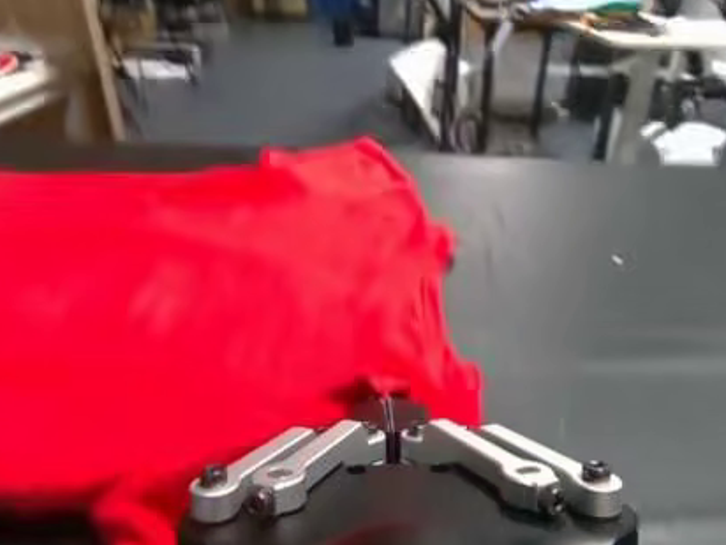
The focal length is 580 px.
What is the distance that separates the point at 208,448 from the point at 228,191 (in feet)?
1.085

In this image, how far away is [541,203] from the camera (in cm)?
57.6

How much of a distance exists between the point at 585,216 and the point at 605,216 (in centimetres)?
1.9

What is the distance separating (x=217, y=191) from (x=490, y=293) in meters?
0.287

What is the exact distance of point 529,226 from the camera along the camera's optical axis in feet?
1.755

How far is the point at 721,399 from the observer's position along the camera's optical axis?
0.347 metres

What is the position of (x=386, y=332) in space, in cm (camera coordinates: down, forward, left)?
(3.8, 36.6, -1.5)

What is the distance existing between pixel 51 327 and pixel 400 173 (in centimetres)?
36.3

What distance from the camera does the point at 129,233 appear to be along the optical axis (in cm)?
48.5

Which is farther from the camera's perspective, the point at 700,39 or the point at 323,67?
the point at 323,67

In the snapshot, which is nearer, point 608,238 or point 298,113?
point 608,238

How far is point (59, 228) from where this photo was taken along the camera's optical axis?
0.495 m

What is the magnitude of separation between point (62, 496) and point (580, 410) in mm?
276

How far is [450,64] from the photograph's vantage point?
2292 mm

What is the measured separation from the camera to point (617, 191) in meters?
0.602

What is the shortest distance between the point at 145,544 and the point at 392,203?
37.2 cm

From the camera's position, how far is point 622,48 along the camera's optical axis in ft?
4.558

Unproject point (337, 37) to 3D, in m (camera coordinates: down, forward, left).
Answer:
(-2.302, 5.699, 0.252)

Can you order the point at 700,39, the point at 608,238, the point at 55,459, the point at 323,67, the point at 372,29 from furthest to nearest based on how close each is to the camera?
the point at 372,29, the point at 323,67, the point at 700,39, the point at 608,238, the point at 55,459

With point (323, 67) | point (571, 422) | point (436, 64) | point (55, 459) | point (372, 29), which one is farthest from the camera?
point (372, 29)

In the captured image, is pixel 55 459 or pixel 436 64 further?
pixel 436 64

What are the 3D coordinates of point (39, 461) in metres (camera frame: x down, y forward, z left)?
(0.090, 0.273, 0.154)

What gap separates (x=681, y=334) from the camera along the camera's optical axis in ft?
1.313
